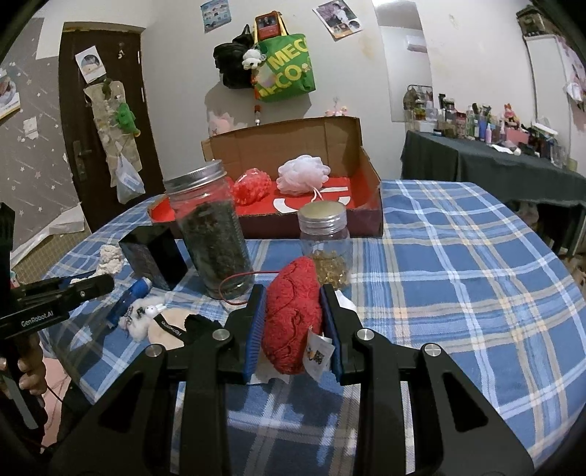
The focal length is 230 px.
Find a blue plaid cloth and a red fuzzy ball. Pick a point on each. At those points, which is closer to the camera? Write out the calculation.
Blue plaid cloth: pixel (456, 273), depth ~ 18.8 cm
Red fuzzy ball: pixel (253, 185), depth ~ 40.0 cm
Compare the depths: 18.8 < 40.0
Closer: blue plaid cloth
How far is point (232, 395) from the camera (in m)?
0.124
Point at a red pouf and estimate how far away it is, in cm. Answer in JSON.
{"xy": [293, 308], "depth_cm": 10.1}
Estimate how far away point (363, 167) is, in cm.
39.1
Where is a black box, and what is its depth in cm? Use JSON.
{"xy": [149, 248], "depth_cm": 20.7}
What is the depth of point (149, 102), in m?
1.340
